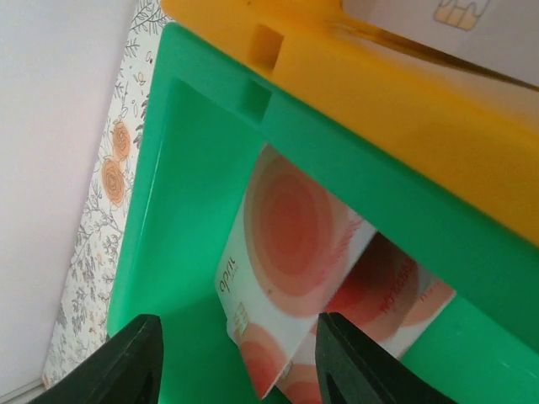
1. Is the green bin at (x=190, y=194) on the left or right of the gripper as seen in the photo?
left
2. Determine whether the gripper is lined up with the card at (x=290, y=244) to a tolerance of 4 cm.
Yes.
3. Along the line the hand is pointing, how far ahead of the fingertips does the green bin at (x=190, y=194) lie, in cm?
3.1
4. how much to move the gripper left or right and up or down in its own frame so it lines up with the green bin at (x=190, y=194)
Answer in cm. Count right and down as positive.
-1.7, -2.6
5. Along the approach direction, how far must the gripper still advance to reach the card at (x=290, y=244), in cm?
1.7
